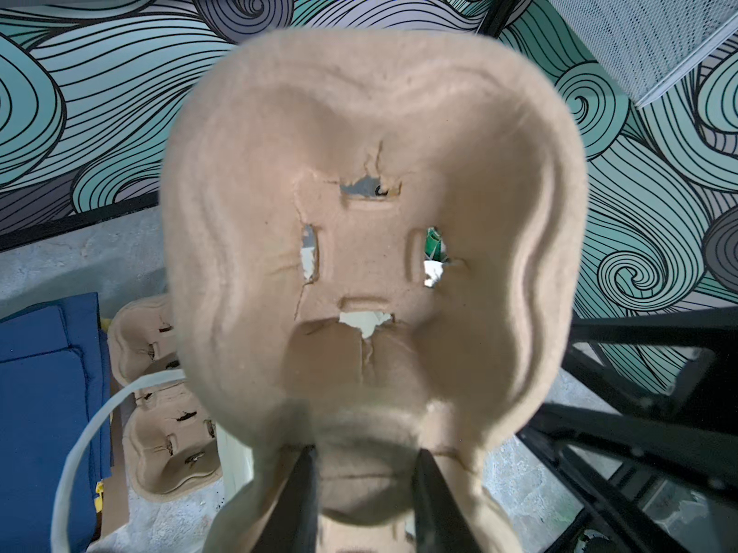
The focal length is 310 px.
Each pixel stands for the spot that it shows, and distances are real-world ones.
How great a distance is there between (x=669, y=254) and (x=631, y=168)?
0.144 m

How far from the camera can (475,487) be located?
9.2 centimetres

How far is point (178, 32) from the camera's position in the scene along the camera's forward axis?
37.2 cm

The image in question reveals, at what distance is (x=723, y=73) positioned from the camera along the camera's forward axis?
1.338 ft

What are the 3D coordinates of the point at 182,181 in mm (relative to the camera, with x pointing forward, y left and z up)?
(71, 43, 21)

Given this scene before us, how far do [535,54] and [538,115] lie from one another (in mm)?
656

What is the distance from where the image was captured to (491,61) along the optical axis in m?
0.071

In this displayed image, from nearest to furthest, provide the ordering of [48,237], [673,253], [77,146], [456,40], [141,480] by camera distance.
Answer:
[456,40] → [141,480] → [77,146] → [48,237] → [673,253]

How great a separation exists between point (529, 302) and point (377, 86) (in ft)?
0.206

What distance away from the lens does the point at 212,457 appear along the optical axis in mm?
347

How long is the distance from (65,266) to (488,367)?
577mm

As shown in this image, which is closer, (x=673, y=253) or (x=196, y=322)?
(x=196, y=322)

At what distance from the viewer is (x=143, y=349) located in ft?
1.241

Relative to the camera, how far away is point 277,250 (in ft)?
0.306

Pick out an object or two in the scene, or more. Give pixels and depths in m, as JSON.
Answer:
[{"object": "pulp carrier", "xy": [371, 267], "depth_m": 0.109}]

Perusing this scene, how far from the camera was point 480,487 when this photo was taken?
93mm

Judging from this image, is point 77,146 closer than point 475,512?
No

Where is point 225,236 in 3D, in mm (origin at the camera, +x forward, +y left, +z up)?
(77, 36, 9)
